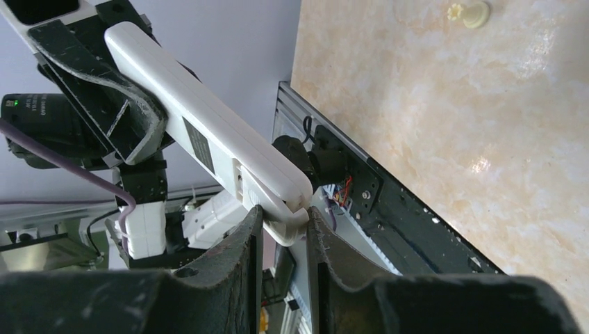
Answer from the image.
Calculate the distance from the surface at x=356, y=172 to the surface at x=267, y=28. (Unit: cm) 38.7 centimeters
So is the surface at x=194, y=53 further from the camera than 30 centimeters, would you say? Yes or no? yes
Guess how far the surface at x=87, y=179 is from the lens. (Unit: cm) 28.7 centimeters
How far is the surface at x=401, y=228 located from the surface at x=87, y=179? (Unit: cm) 38.8 centimeters
How far do you reckon the surface at x=483, y=212 is from the surface at x=194, y=53? (Unit: cm) 58.7 centimeters
